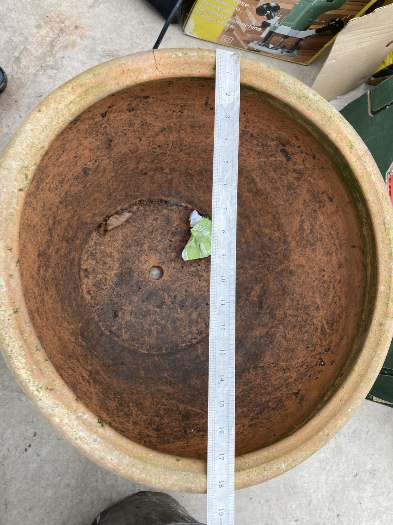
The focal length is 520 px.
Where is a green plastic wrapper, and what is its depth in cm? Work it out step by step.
Pixel: (198, 238)
Edges: (195, 258), (202, 216)
Size in pixels = √((202 - 195)² + (258 - 216)²) = 43 px
True size ≈ 7.0 cm
Distance = focal length × true size / size in pixels = 520 × 7.0 / 43 = 84.7 cm
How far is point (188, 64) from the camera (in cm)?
62.6
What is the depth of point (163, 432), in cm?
72.3
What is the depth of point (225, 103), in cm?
67.0
